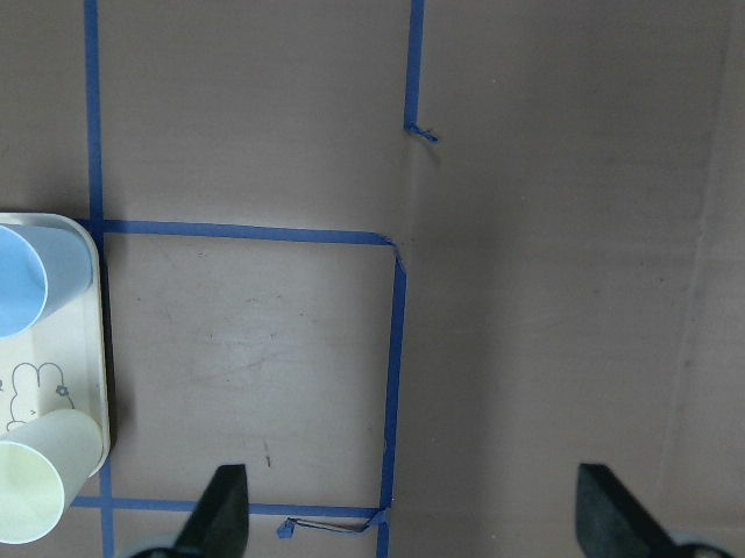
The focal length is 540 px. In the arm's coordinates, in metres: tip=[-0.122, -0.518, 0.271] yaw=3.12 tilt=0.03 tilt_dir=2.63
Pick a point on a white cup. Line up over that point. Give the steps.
White cup: pixel (42, 488)
Spot straight below the gripper: (384, 308)
Gap right in the picture ≈ -0.279 m
Gap up in the picture ≈ -0.136 m
Picture right, in the arm's axes = (cos(yaw), sin(yaw)) = (cos(3.12), sin(3.12)) = (-1.000, 0.022)
Picture up, in the arm's axes = (-sin(yaw), cos(yaw)) = (-0.022, -1.000)
Move = gap right * picture right + gap up * picture up = -0.279 * (-1.000, 0.022) + (-0.136) * (-0.022, -1.000) = (0.282, 0.130) m
New position = tip + move = (-0.122, -0.518) + (0.282, 0.130) = (0.160, -0.388) m
Distance to move = sqrt(0.282^2 + 0.130^2) = 0.311 m
Lined up already (within 0.02 m)? 0.311 >= 0.02, so no
